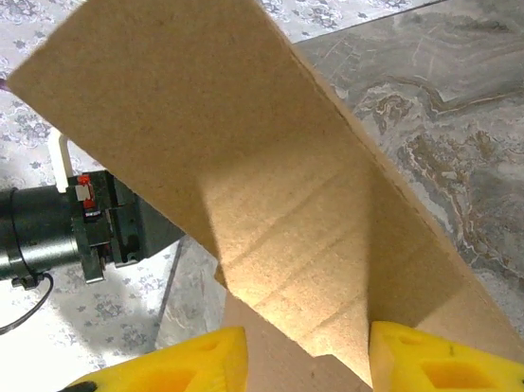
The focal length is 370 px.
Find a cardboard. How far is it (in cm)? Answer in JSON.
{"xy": [169, 76], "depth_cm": 6.9}
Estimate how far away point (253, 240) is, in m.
0.085
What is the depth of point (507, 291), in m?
0.309
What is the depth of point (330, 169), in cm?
7.8
